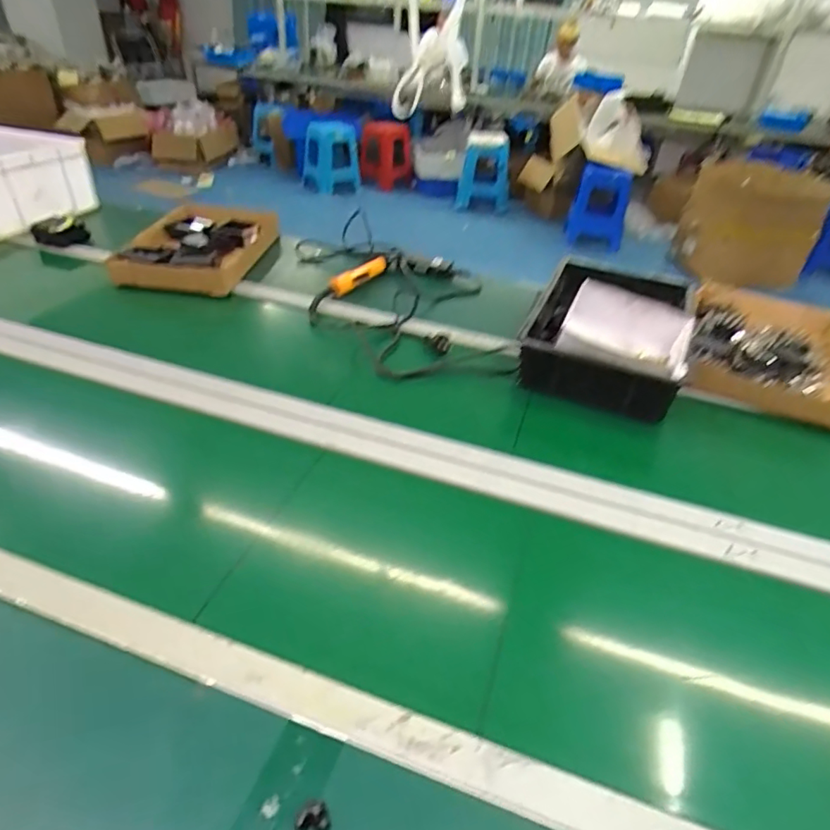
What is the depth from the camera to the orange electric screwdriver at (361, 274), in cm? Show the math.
Edge pixels: (330, 291), (386, 259)
Actual size parallel to the image plane ≈ 14.6 cm
Apparent size = sqrt((386 - 330)^2 + (291 - 259)^2) = 64 px
Focal length ≈ 540 px
Distance = focal length * actual size / apparent size = 540 * 14.6 / 64 = 123.2 cm
